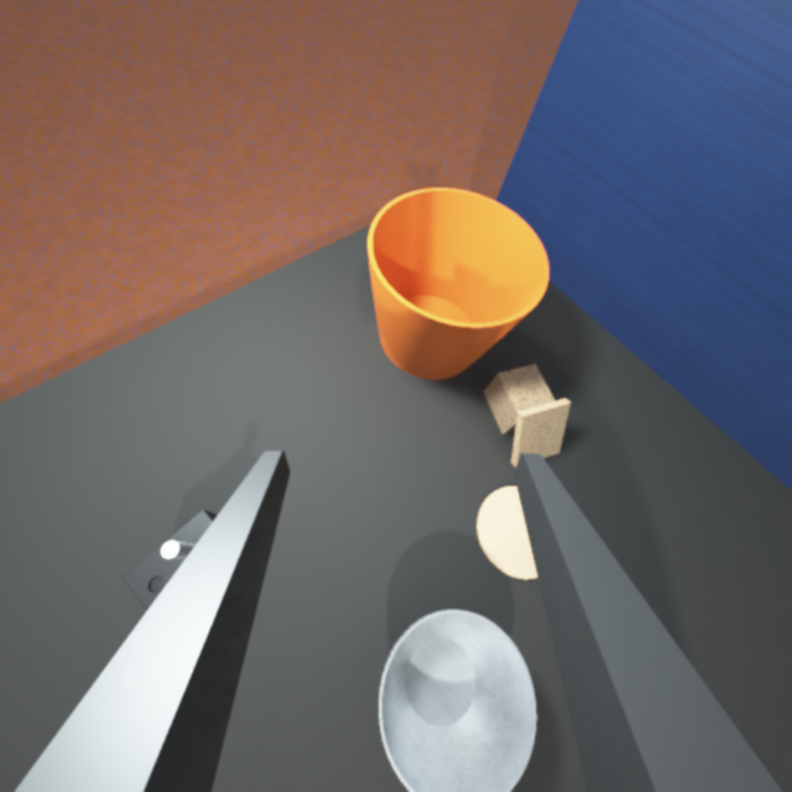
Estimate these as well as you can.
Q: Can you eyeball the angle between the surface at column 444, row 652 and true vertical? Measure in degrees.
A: 90 degrees
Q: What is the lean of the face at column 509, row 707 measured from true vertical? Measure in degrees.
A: 23 degrees
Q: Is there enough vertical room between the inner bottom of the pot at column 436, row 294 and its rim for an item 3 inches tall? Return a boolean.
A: True
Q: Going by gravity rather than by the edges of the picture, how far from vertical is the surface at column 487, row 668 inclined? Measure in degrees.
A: 35 degrees
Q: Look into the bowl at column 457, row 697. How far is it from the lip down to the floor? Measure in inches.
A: 2 inches
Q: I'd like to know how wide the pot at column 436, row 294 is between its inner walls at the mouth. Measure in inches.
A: 7 inches
